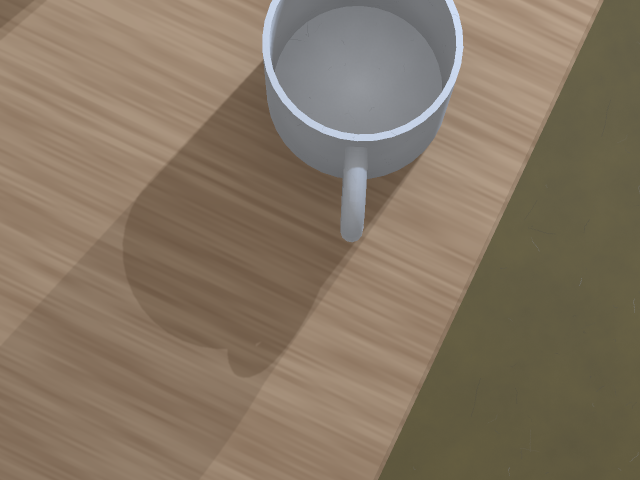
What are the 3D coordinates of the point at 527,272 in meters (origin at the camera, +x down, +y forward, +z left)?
(0.030, 1.852, -0.193)

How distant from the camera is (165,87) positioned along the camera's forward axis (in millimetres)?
938

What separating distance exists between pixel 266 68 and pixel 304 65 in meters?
0.094

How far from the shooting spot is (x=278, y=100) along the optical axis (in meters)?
0.853

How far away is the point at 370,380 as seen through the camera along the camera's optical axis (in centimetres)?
91.9

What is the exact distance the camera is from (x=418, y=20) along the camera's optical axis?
0.922m

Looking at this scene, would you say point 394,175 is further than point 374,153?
Yes

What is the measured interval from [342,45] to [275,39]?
0.057 metres

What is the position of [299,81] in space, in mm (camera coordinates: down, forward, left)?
(-75, 935, 10)

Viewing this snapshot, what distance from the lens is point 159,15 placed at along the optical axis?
0.943 meters

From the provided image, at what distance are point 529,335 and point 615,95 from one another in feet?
0.796

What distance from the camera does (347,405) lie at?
0.917 meters

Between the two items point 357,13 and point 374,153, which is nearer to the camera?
point 374,153

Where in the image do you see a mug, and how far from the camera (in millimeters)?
(360, 85), 935 millimeters

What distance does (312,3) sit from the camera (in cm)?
91.2

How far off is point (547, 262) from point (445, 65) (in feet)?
3.157

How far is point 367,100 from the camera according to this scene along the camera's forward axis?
93.4 centimetres
